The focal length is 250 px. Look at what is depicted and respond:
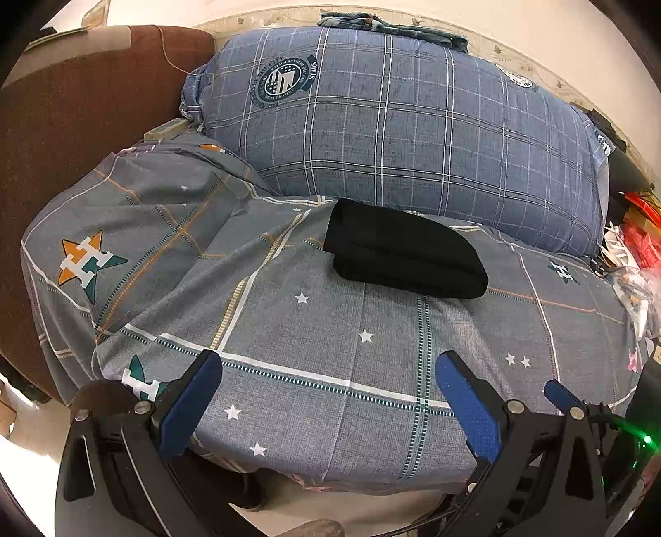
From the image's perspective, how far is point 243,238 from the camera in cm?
42.0

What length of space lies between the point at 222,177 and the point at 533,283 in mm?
631

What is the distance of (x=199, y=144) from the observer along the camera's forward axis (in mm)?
466

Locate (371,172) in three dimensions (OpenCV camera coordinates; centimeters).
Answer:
(9.2, -23.1, 52.5)

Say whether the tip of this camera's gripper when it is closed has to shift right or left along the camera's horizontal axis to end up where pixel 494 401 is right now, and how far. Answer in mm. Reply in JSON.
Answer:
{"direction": "right", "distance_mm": 57}

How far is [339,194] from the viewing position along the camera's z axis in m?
0.563

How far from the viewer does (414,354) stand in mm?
268

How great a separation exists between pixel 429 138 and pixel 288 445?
1.986 feet

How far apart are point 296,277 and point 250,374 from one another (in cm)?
14.6

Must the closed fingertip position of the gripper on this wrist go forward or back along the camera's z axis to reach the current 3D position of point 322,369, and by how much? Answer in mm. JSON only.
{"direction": "forward", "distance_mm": 124}

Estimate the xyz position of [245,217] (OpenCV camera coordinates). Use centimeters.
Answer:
(-16.6, -11.8, 47.6)

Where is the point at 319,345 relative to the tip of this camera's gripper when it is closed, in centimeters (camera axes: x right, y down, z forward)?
(-1.0, 4.1, 14.2)

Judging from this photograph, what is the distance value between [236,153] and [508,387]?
2.242ft

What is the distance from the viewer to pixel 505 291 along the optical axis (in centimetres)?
34.3

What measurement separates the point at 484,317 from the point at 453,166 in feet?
1.209

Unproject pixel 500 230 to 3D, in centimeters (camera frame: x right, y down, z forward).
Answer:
(44.0, -12.0, 54.0)

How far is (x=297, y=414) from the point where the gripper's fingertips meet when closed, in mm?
139

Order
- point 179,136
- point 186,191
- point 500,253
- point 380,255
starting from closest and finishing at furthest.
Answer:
point 380,255 < point 186,191 < point 500,253 < point 179,136

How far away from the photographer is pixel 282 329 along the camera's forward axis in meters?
0.284

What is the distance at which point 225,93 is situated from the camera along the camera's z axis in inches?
18.61

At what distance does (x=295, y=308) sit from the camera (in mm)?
305

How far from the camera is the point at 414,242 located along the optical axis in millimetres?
314

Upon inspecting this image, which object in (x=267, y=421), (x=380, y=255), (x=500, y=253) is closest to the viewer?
(x=267, y=421)

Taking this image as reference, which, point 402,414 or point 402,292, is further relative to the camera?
point 402,292

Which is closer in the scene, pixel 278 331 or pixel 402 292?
pixel 278 331

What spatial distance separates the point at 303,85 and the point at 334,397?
0.605m

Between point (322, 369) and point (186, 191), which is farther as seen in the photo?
point (186, 191)
